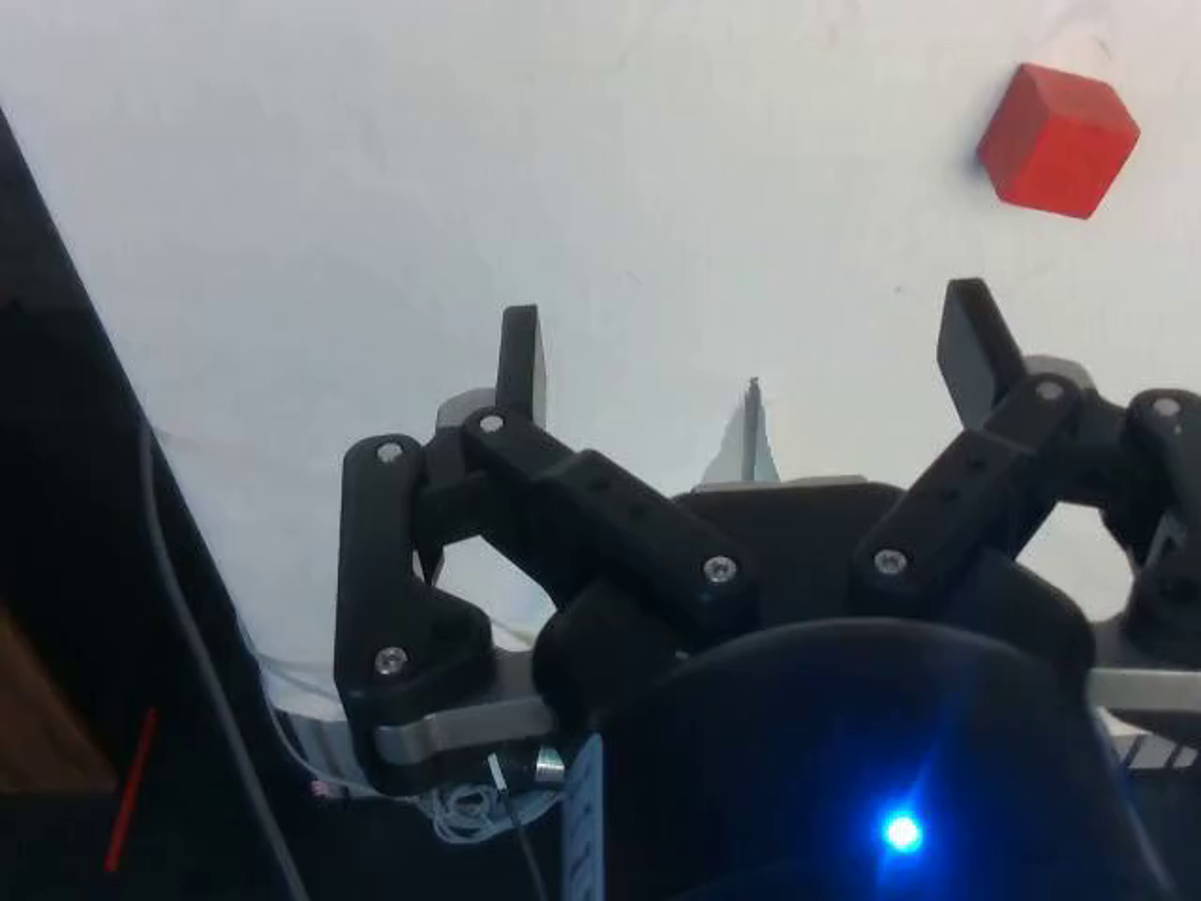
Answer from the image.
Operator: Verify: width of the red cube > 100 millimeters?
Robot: no
